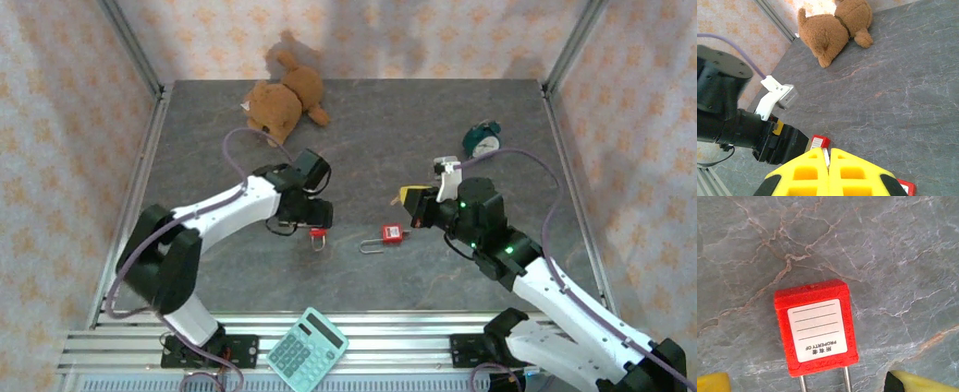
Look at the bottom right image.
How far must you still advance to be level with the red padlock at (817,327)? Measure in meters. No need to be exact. Still 0.03 m.
